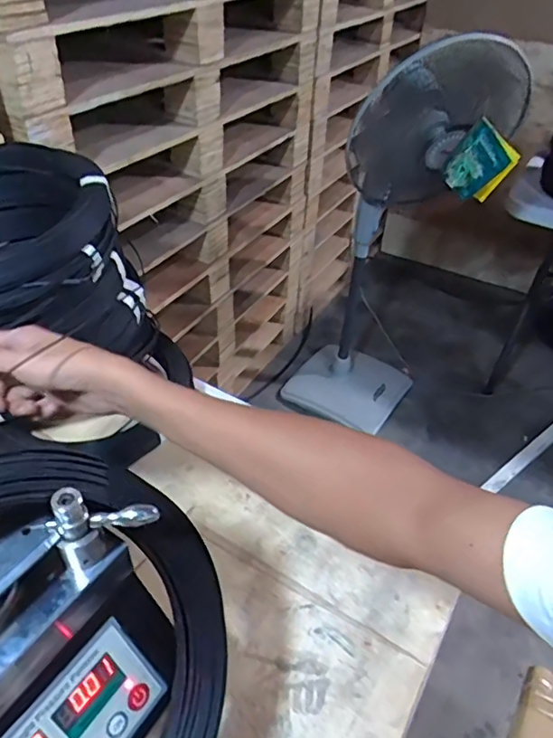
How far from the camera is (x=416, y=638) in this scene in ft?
1.988

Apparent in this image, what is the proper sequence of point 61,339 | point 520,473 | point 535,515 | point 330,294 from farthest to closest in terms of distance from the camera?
point 330,294, point 520,473, point 61,339, point 535,515

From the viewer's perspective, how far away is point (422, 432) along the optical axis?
187.1 centimetres

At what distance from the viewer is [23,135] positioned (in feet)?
2.902

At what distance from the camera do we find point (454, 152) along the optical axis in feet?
3.878

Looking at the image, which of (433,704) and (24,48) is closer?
(24,48)

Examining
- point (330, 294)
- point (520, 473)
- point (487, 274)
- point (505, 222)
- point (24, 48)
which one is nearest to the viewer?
point (24, 48)

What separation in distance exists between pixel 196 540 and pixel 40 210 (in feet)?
2.031

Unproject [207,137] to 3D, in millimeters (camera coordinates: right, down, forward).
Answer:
(-160, -537, 1274)

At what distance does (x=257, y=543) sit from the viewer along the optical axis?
26.63 inches

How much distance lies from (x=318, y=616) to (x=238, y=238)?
122.8 centimetres

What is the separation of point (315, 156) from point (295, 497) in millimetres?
1554

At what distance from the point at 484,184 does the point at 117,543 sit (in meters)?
1.115

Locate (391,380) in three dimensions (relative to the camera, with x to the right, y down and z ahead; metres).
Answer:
(0.418, 0.041, 1.993)

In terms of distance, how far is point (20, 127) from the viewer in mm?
878

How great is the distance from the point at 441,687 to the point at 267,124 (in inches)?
58.72

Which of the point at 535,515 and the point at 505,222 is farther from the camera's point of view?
the point at 505,222

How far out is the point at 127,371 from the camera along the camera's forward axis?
43.8 centimetres

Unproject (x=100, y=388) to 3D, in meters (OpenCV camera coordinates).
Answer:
(-0.143, 0.016, 0.446)

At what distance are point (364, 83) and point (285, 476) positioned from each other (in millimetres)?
1993

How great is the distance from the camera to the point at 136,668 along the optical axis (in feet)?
1.443

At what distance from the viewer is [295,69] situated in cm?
146.0

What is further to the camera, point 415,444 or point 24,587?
point 415,444
